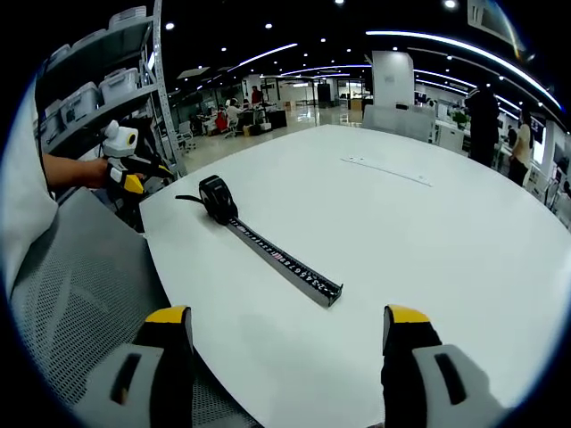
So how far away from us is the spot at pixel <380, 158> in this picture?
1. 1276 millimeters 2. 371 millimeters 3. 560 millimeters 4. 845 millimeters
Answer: 3
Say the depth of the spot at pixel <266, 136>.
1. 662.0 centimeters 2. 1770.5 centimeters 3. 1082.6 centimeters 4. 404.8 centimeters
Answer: 4
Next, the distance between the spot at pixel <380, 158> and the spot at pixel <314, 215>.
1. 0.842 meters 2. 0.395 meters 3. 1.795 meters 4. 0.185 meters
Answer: 2
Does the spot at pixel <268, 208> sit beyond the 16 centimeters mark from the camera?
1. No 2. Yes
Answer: 2
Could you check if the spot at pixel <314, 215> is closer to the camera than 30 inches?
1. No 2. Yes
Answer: 2
